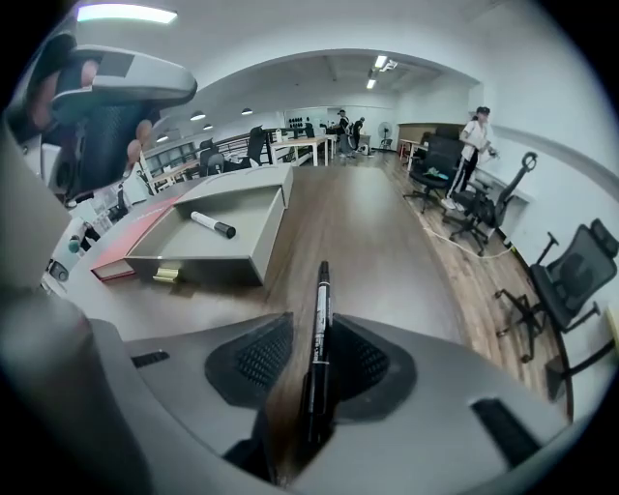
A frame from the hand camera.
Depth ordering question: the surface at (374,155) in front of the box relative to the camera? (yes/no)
No

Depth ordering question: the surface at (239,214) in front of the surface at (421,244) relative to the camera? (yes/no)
No

